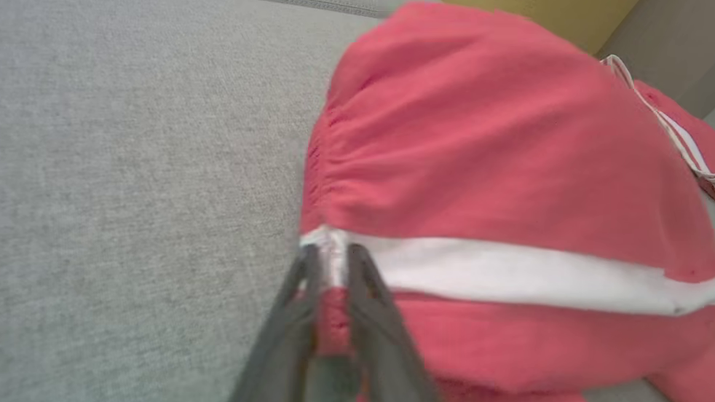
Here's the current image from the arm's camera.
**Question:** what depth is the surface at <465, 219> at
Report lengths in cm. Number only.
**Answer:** 10.9

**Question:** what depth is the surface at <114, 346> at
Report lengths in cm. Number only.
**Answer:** 8.2

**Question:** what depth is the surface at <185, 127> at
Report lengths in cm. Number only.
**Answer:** 14.2

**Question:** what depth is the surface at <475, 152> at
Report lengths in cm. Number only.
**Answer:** 11.0

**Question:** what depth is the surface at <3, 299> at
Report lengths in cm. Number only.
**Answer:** 7.9

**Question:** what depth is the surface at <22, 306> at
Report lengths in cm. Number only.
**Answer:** 8.0

